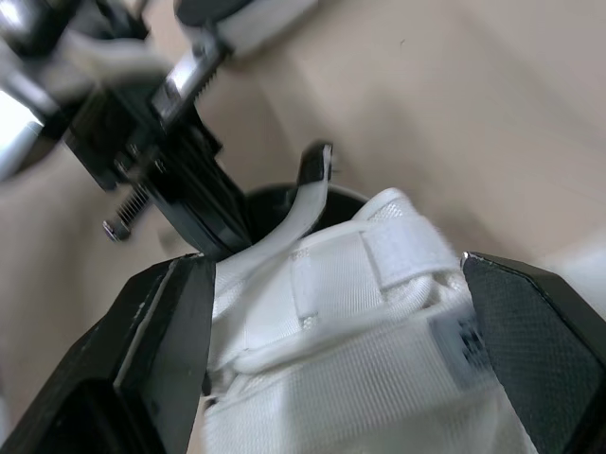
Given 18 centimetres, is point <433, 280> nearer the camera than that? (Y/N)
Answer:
Y
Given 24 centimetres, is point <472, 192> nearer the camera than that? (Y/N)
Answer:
Y
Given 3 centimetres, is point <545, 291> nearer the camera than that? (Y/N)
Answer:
N
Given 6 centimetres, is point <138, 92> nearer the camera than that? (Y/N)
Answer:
N
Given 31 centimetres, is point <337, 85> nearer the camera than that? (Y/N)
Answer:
Y
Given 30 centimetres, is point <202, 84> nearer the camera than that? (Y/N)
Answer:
Y
